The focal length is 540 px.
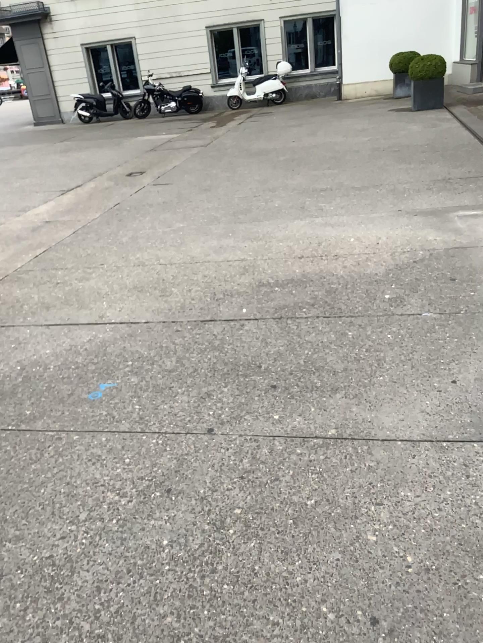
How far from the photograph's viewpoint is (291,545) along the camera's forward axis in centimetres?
182

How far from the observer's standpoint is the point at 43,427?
2.66 meters

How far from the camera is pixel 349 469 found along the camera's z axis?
2105 millimetres

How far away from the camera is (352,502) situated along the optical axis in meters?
1.95

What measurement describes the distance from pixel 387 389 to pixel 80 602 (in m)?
1.57

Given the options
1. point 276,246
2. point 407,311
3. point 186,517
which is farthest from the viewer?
point 276,246

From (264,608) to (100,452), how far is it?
1.08 m

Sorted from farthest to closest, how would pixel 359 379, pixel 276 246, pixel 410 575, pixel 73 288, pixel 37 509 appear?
1. pixel 276 246
2. pixel 73 288
3. pixel 359 379
4. pixel 37 509
5. pixel 410 575

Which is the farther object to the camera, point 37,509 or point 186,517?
point 37,509

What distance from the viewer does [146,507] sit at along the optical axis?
6.79ft

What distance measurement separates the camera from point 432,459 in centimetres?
208

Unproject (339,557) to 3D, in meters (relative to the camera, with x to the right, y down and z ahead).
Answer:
(0.32, 0.79, 1.75)

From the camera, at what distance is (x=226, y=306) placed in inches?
144

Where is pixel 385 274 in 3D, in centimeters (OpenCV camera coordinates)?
(103, -29, 384)

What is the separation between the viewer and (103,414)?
2.68 m

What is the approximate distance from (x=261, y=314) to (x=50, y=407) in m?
1.39

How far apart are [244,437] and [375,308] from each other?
1379 millimetres

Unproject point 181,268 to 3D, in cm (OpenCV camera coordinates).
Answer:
(-49, -38, 447)

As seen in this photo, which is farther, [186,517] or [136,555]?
[186,517]

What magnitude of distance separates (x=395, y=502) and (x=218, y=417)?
91cm

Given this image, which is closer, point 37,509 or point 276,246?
point 37,509

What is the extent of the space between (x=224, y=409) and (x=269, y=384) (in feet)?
0.93

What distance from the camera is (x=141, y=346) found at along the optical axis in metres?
3.29
